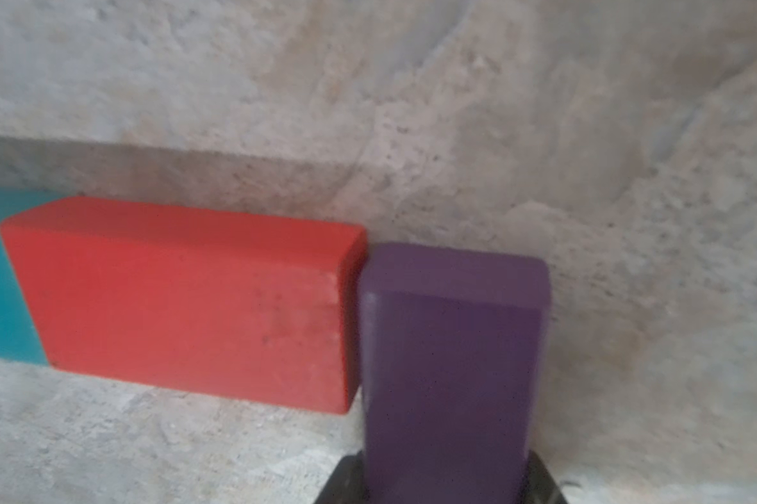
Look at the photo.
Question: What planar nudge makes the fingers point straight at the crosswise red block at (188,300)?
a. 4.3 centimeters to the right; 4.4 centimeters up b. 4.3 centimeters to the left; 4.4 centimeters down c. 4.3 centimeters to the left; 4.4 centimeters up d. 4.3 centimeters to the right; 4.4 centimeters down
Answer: c.

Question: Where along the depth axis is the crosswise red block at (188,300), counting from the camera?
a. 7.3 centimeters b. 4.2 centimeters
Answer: a.

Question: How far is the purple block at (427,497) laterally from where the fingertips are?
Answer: 0.3 centimeters to the left

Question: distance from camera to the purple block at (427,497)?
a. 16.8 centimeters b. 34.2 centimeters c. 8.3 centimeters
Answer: c.

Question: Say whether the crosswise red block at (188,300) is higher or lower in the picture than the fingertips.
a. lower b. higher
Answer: b.

